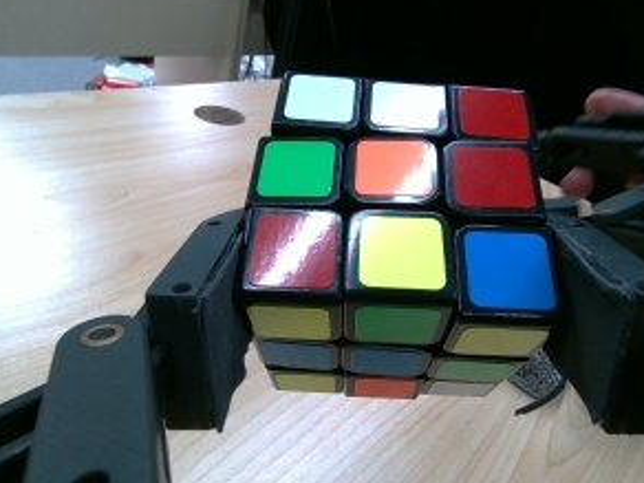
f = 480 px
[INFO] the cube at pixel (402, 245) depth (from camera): 8.8 centimetres
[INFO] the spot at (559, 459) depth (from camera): 21.3 centimetres
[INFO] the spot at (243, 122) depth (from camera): 46.6 centimetres
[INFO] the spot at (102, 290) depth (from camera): 24.4 centimetres
